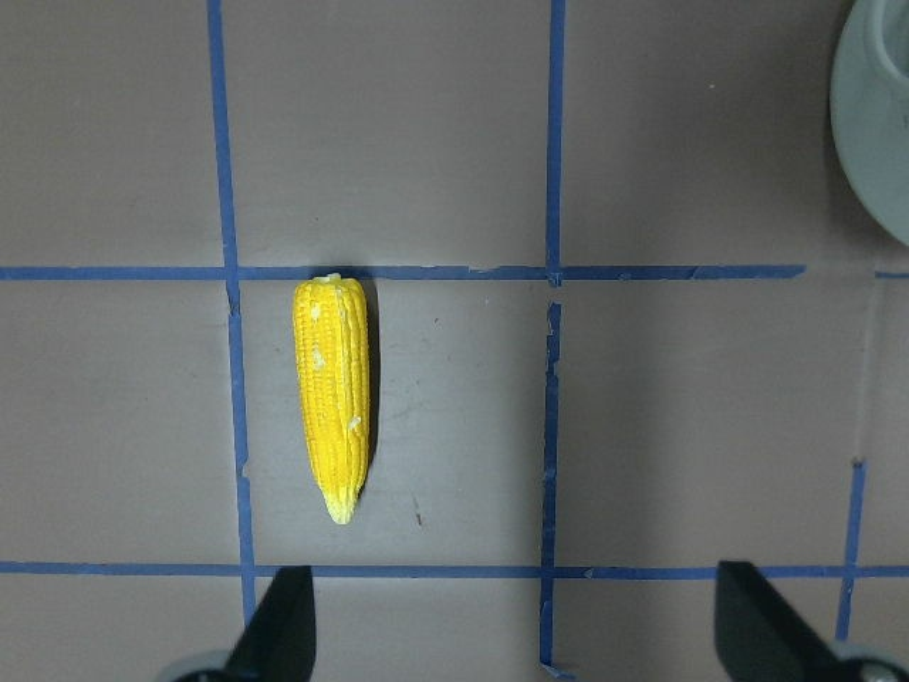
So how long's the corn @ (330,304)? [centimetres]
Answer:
16.0 cm
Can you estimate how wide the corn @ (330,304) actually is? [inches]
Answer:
1.6 in
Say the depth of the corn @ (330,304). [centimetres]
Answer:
38.9 cm
